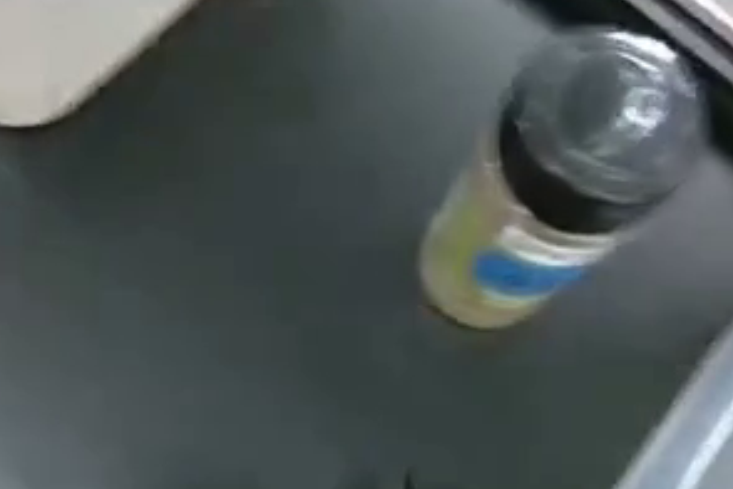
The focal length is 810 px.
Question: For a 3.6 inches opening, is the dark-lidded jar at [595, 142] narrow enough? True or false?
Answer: true

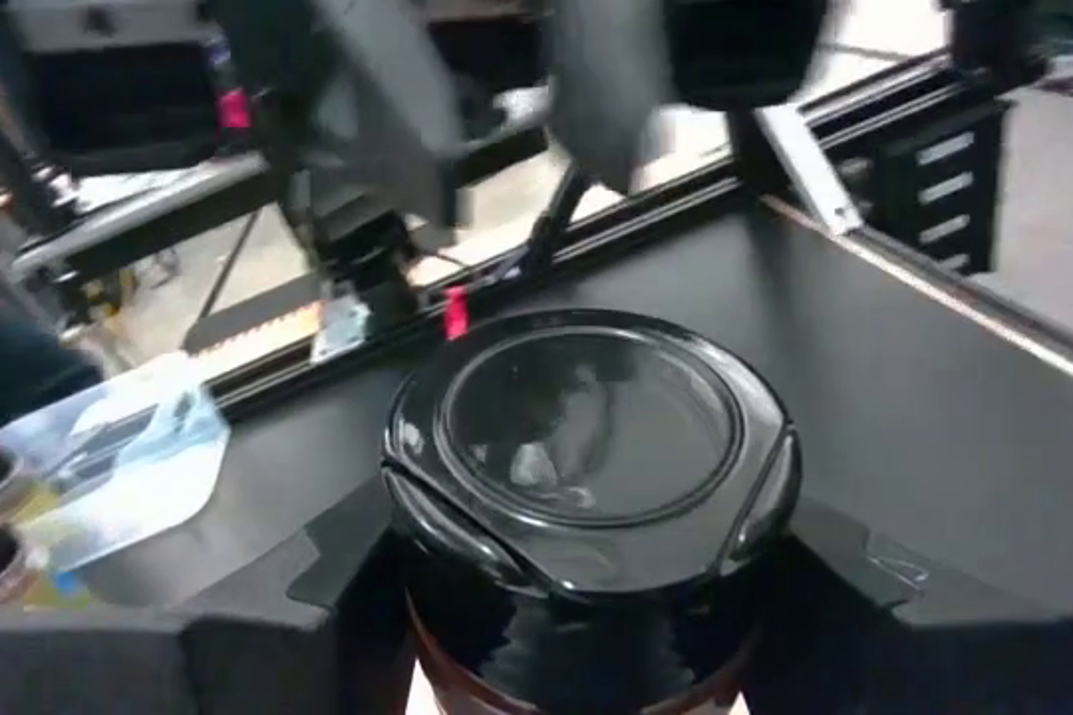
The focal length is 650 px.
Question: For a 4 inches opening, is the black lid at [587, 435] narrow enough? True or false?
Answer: true

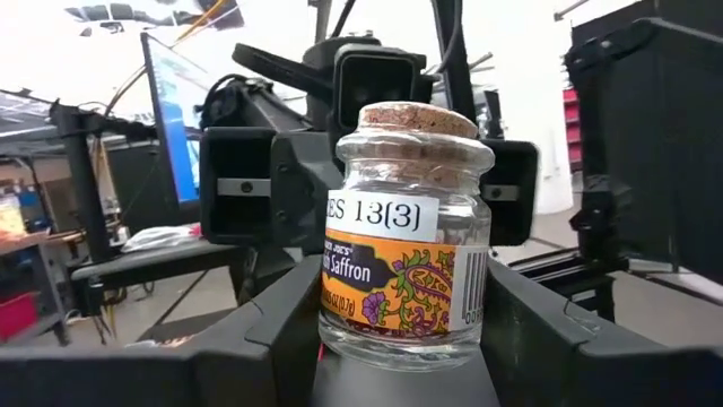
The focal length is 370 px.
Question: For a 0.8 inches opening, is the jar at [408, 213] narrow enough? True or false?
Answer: false

